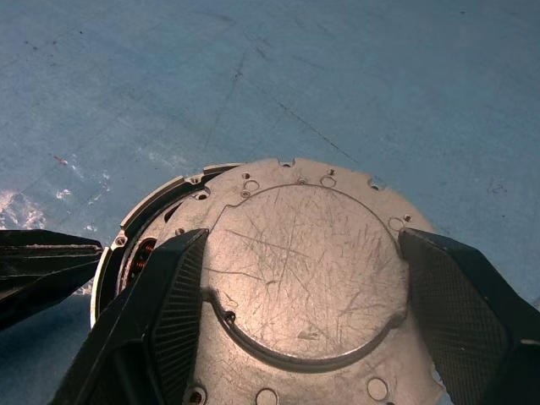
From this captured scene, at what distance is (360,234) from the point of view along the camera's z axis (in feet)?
0.33

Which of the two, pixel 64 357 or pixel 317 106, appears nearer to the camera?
pixel 64 357

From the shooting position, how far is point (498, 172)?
211 millimetres

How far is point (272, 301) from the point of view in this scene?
9.0cm

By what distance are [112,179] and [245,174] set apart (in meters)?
0.09

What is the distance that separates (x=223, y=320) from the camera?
0.09 metres

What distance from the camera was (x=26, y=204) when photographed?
0.15 metres

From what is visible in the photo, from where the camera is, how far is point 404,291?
0.09 metres

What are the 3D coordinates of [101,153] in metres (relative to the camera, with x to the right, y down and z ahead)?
(-0.088, -0.026, 0.172)

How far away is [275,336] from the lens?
0.09 metres

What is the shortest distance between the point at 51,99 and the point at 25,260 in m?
0.12

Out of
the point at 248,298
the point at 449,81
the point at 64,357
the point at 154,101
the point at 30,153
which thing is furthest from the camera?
the point at 449,81

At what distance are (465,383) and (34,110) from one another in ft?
0.71

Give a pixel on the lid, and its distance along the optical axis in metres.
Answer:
(296, 260), 0.096 metres

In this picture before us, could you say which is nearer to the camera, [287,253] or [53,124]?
[287,253]

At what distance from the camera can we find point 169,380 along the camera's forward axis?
0.219 ft

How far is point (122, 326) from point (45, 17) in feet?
0.80

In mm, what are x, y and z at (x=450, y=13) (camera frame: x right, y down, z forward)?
(162, -170, 297)
